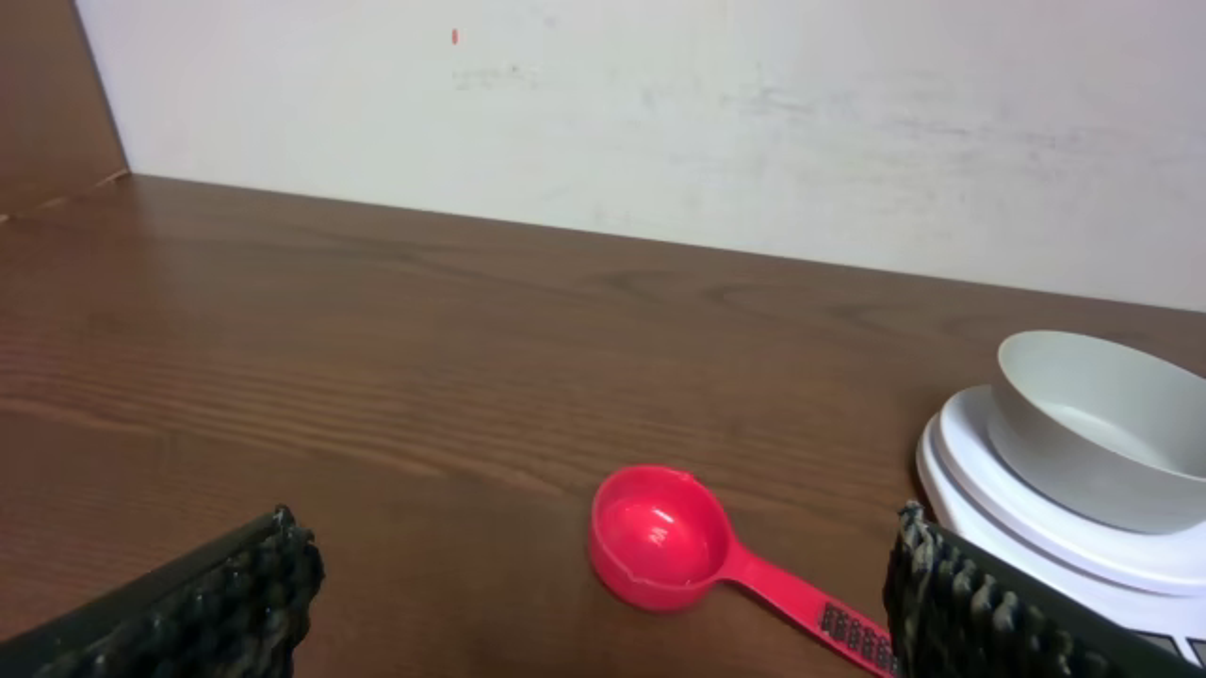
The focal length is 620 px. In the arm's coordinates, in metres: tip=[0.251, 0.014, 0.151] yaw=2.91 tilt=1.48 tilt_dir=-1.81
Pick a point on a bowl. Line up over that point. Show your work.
Bowl: pixel (1099, 417)
Going straight down, the gripper lands: below the image
Gap right in the image ≈ 0.294 m
Gap up in the image ≈ 0.211 m
Image right, in the arm's axes = (cos(yaw), sin(yaw)) = (cos(2.91), sin(2.91)) = (-0.973, 0.230)
Image up, in the arm's axes = (-sin(yaw), cos(yaw)) = (-0.230, -0.973)
Move = gap right × image right + gap up × image up = 0.294 × (-0.973, 0.230) + 0.211 × (-0.230, -0.973) = (-0.335, -0.138) m
New position = tip + move = (0.251, 0.014) + (-0.335, -0.138) = (-0.084, -0.124) m
Length of the move = √((-0.335)² + (-0.138)²) = 0.362 m
Lined up already (within 0.02 m)? 0.362 ≥ 0.02, so no
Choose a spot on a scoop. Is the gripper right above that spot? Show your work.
Scoop: pixel (668, 548)
Going straight down, the gripper lands: below the image
Gap right in the image ≈ 0.044 m
Gap up in the image ≈ 0.134 m
Image right, in the arm's axes = (cos(yaw), sin(yaw)) = (cos(2.91), sin(2.91)) = (-0.973, 0.230)
Image up, in the arm's axes = (-sin(yaw), cos(yaw)) = (-0.230, -0.973)
Move = gap right × image right + gap up × image up = 0.044 × (-0.973, 0.230) + 0.134 × (-0.230, -0.973) = (-0.074, -0.120) m
New position = tip + move = (0.251, 0.014) + (-0.074, -0.120) = (0.177, -0.106) m
Length of the move = √((-0.074)² + (-0.120)²) = 0.141 m
Lined up (within 0.02 m)? 0.141 ≥ 0.02, so no
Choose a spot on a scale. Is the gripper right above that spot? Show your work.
Scale: pixel (1127, 573)
Going straight down, the gripper lands: below the image
Gap right in the image ≈ 0.245 m
Gap up in the image ≈ 0.113 m
Image right, in the arm's axes = (cos(yaw), sin(yaw)) = (cos(2.91), sin(2.91)) = (-0.973, 0.230)
Image up, in the arm's axes = (-sin(yaw), cos(yaw)) = (-0.230, -0.973)
Move = gap right × image right + gap up × image up = 0.245 × (-0.973, 0.230) + 0.113 × (-0.230, -0.973) = (-0.264, -0.054) m
New position = tip + move = (0.251, 0.014) + (-0.264, -0.054) = (-0.013, -0.040) m
Length of the move = √((-0.264)² + (-0.054)²) = 0.269 m
Lined up (within 0.02 m)? 0.269 ≥ 0.02, so no
